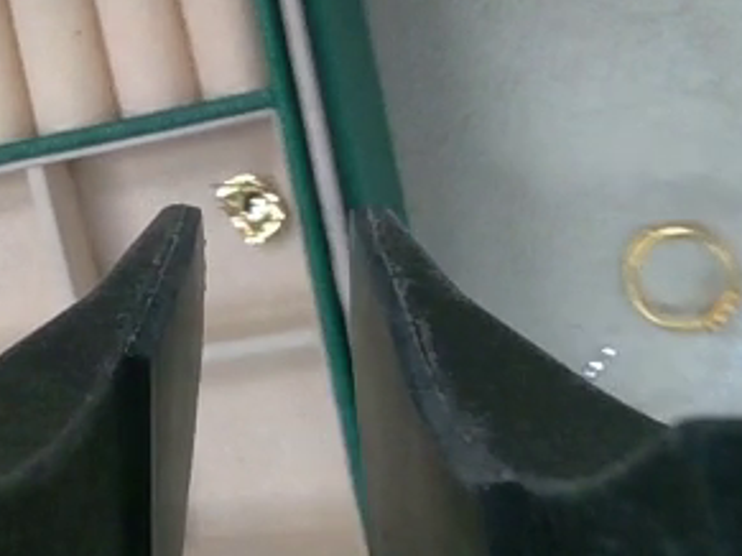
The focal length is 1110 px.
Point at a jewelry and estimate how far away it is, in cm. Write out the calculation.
Location: (705, 320)
Edge pixels: (683, 223), (683, 330)
Size in the image = 330 - 223 = 107 px
True size: about 2.3 cm
Distance from the camera = focal length * true size / size in the image = 1110 * 2.3 / 107 = 23.9 cm
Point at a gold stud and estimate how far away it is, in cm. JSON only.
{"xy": [253, 205], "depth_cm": 20.6}
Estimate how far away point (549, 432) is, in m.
0.07
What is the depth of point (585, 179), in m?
0.24
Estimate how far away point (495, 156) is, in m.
0.24
